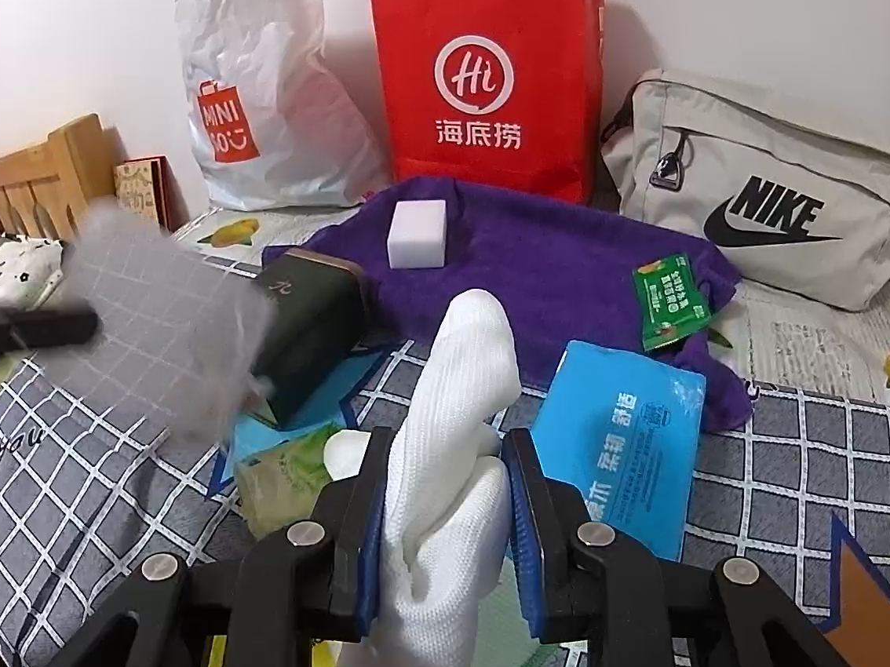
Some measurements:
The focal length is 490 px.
Prompt: Please tell me the depth of the dark green tin @ (x=308, y=327) as seen from the camera. (in m) Leave out the unit.
Response: 0.311

Prompt: how far is the green wipes pack @ (x=284, y=476) from the grey Nike bag @ (x=771, y=186) in real life
(in m) Leave out the unit.
Response: 0.460

Prompt: How wide must the gripper open to fit around the white sponge @ (x=417, y=233)? (in m) Leave out the unit.
Response: 0.052

Prompt: Can you see whether the white MINISO bag @ (x=260, y=100) or the green wipes pack @ (x=284, y=476) is farther from the camera?
Response: white MINISO bag

Prompt: Estimate the real-world distance between the blue tissue pack @ (x=629, y=437) and the green sachet @ (x=669, y=304). (in m) Leave out the unit.
Response: 0.174

Prompt: please estimate depth for the white glove @ (x=449, y=453)
(in m) Leave out the unit.
Response: 0.097

